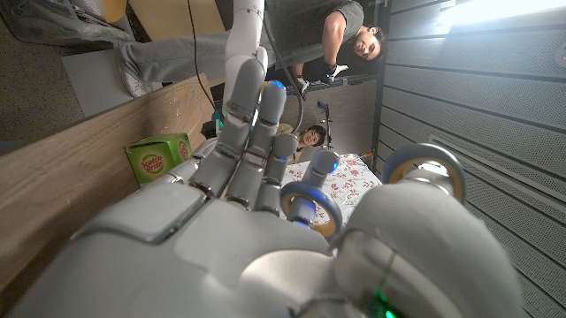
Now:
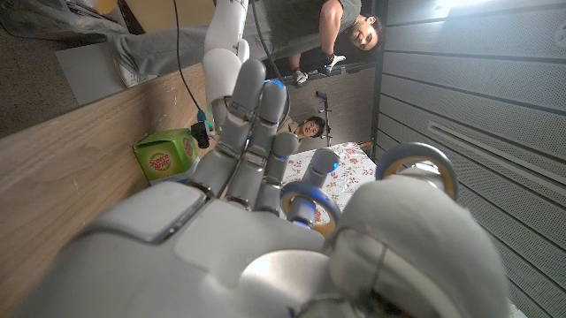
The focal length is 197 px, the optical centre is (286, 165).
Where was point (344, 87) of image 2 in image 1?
[346, 98]
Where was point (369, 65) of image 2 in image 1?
[370, 78]
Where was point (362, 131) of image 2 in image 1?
[362, 142]
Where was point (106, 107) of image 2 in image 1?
[106, 121]
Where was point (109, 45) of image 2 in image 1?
[114, 52]
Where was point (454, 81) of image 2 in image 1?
[455, 96]
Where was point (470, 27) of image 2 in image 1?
[471, 44]
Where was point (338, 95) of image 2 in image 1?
[339, 106]
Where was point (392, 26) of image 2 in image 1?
[393, 40]
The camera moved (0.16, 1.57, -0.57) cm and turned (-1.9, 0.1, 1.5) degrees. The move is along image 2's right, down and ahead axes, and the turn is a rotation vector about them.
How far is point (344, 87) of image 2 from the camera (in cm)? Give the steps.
Same point in image 1: (346, 98)
Lens distortion: small, but non-square pixels can throw off triangulation
Depth ≈ 219.2 cm
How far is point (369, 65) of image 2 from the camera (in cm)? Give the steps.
Same point in image 1: (370, 78)
Lens distortion: small, but non-square pixels can throw off triangulation
Depth ≈ 212.7 cm
